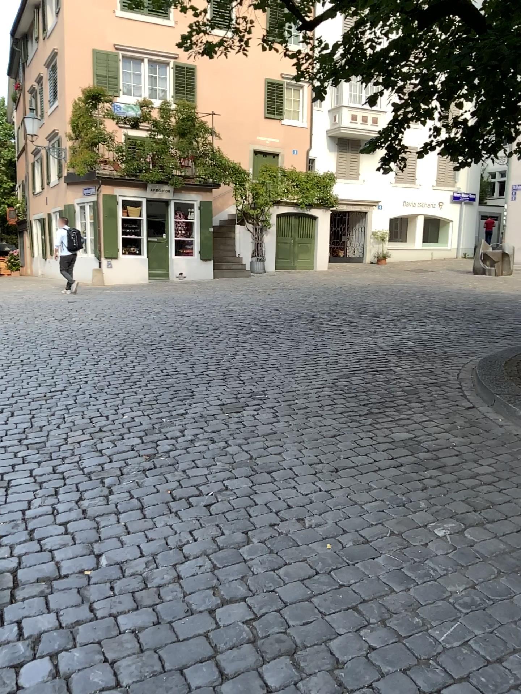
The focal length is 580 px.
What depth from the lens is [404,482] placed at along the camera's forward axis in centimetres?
335

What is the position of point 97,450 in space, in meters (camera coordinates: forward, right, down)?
(3.87, -1.10, 0.71)

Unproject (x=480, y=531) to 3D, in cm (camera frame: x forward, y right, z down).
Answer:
(279, 106, 90)

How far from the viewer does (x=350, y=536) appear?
2748mm

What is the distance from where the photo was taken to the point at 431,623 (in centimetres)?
215

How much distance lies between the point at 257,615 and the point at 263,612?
0.08 ft

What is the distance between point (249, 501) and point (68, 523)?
3.08 feet

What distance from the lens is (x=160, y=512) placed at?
301cm

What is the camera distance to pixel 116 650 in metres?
2.02

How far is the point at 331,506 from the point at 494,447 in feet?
4.89

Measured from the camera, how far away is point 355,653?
199 cm

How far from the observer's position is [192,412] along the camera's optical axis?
4.61 meters

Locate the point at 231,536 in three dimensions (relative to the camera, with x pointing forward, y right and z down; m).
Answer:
(2.76, -0.15, 0.92)

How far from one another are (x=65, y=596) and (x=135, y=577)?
0.29m

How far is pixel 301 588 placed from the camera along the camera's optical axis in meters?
2.36

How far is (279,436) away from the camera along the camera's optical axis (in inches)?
161
